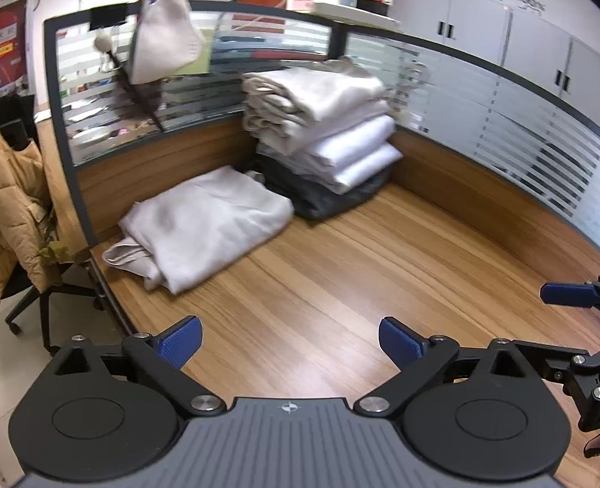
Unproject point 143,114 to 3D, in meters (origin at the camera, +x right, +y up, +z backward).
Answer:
(-0.233, 0.197, -0.355)

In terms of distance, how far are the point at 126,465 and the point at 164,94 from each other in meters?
0.461

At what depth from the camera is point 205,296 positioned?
0.374 metres

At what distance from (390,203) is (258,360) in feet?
1.424

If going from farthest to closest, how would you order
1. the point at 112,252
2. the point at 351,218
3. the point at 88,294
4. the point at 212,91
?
1. the point at 88,294
2. the point at 351,218
3. the point at 212,91
4. the point at 112,252

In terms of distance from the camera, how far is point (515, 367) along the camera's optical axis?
6.9cm

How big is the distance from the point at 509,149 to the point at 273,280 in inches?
20.05

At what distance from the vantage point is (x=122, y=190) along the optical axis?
1.256 ft

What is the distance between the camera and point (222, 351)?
0.321m

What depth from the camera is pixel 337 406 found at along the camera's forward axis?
0.194 ft

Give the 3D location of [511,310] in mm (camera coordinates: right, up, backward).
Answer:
(382, -116, -405)

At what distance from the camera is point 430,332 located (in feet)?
1.213

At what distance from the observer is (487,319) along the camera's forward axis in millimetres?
389

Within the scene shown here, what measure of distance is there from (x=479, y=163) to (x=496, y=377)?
568 mm

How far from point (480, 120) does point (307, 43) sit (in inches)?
15.54

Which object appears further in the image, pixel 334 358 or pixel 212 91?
pixel 212 91

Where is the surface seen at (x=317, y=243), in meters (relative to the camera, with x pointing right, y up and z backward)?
(0.030, 0.000, -0.478)

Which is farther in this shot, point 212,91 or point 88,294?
point 88,294

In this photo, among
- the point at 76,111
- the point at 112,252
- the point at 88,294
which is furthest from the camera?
the point at 88,294

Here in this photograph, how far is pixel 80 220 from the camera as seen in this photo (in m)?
0.341

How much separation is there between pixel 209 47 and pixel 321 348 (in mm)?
481

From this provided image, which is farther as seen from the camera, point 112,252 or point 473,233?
point 473,233

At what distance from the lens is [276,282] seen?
41.0 centimetres
